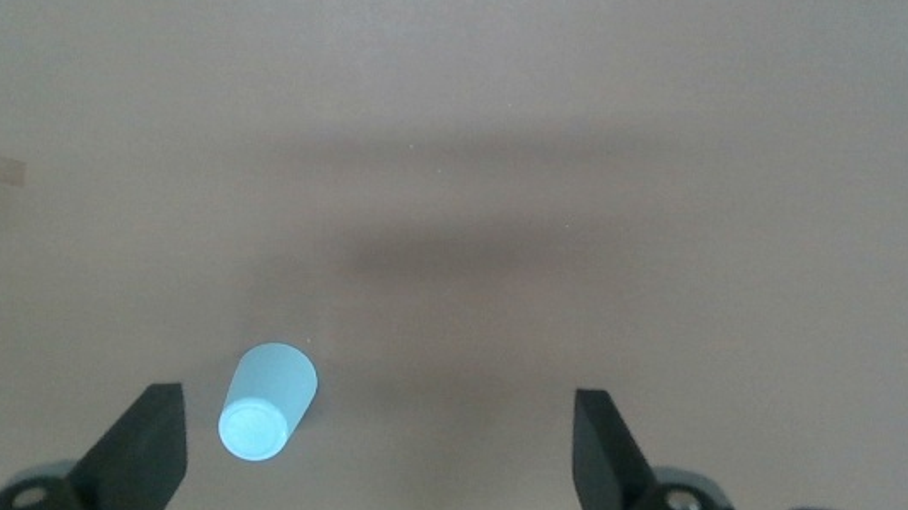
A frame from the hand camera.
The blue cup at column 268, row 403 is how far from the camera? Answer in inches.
20.9
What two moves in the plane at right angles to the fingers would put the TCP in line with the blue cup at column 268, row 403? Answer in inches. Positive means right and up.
[-4.5, -7.0]
